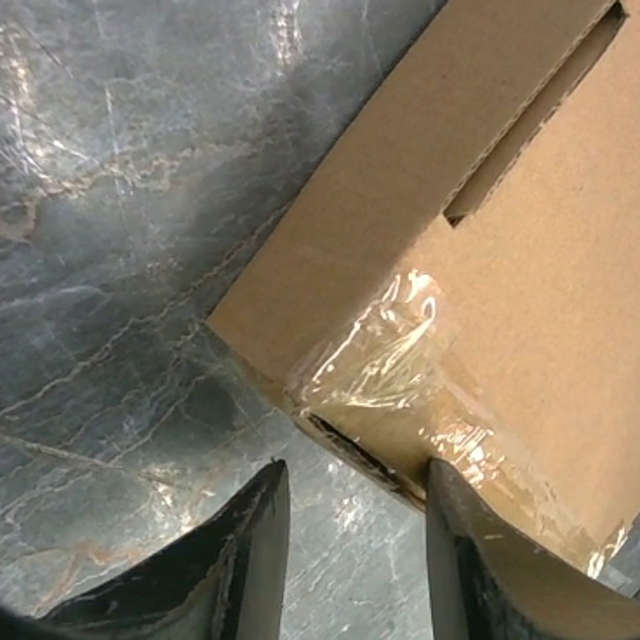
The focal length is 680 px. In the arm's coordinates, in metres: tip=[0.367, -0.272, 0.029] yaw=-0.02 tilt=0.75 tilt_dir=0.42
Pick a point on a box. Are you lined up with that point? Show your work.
Box: pixel (501, 289)
Going straight down, the gripper lands at: (296, 432)
Gap right in the image ≈ 0.027 m
Gap up in the image ≈ 0.041 m
Image right, in the arm's axes = (cos(yaw), sin(yaw)) = (cos(-0.02), sin(-0.02)) = (1.000, -0.020)
Image up, in the arm's axes = (-sin(yaw), cos(yaw)) = (0.020, 1.000)
Move = gap right · image right + gap up · image up = 0.027 · (1.000, -0.020) + 0.041 · (0.020, 1.000) = (0.028, 0.040) m
New position = tip + move = (0.367, -0.272) + (0.028, 0.040) = (0.395, -0.232) m
Distance to move = √(0.028² + 0.040²) = 0.049 m
Lined up (within 0.02 m)? 0.049 ≥ 0.02, so no
